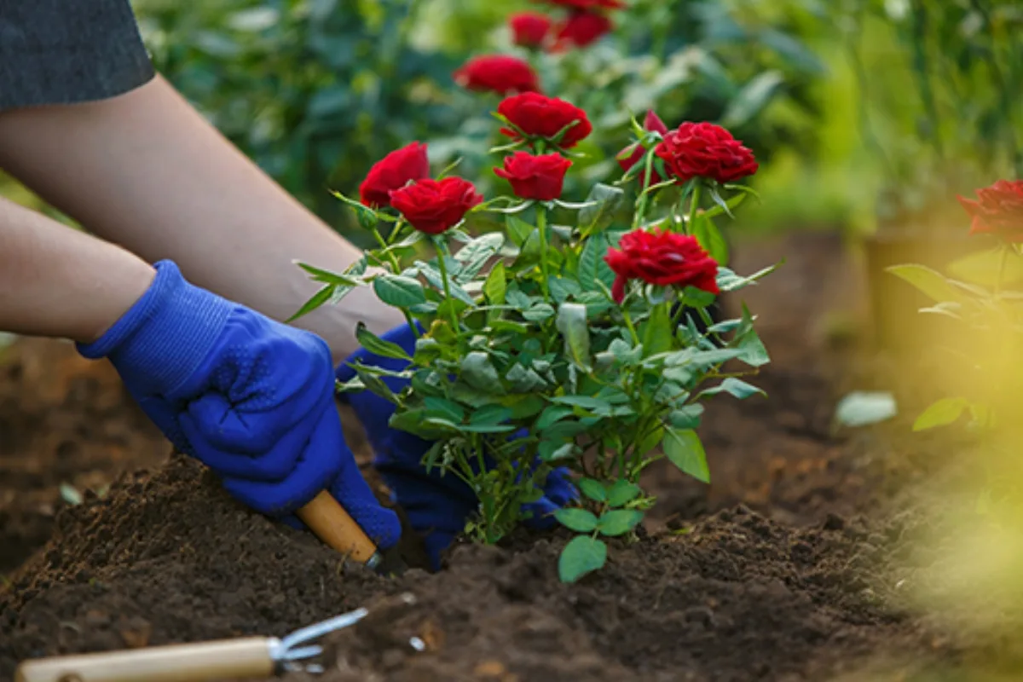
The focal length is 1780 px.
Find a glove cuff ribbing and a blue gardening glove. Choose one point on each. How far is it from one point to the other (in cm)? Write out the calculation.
Glove cuff ribbing: at (163, 332), depth ≈ 105.5 cm
Blue gardening glove: at (240, 399), depth ≈ 106.9 cm
Difference in the image plane ≈ 5.9 cm
Depth difference = 106.9 - 105.5 = 1.4 cm
Distance = √(difference in the image plane² + depth difference²) = √(5.9² + 1.4²) = 6.1 cm
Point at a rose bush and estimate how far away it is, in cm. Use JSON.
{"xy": [557, 326], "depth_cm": 100.1}
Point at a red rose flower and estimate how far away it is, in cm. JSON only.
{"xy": [661, 262], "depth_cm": 93.9}
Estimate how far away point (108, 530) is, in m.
1.130
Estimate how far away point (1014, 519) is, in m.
1.073
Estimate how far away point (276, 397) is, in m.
1.062
